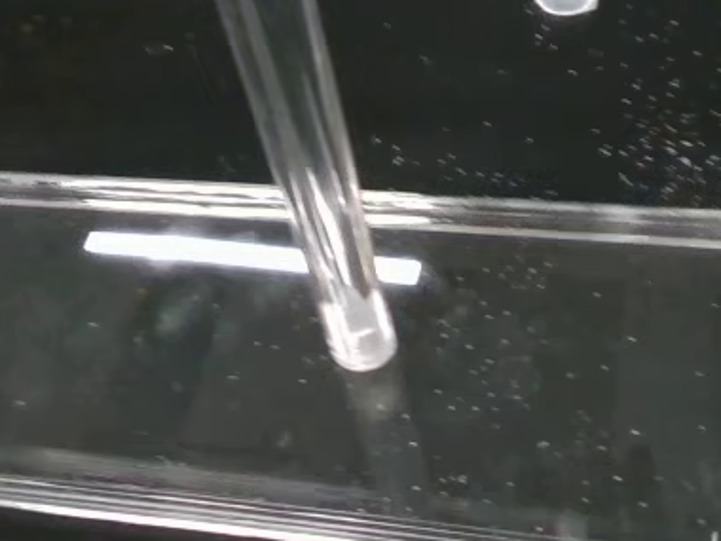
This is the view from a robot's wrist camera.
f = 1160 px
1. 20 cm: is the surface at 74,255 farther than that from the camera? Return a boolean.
true
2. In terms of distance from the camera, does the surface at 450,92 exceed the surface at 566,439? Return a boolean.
true
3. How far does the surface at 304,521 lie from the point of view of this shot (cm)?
26.3 cm
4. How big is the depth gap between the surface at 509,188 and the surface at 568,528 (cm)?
6.2 cm
